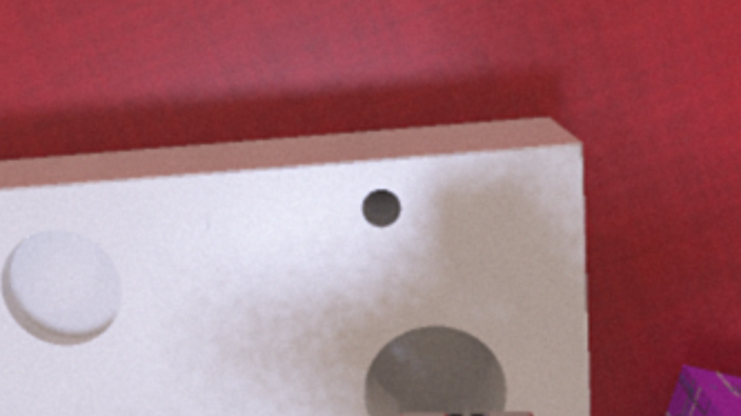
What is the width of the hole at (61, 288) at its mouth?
roughly 2.3 cm

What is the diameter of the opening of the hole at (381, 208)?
roughly 0.7 cm

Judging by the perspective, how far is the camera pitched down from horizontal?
roughly 77°

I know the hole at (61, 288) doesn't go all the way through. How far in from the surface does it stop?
roughly 0.4 cm

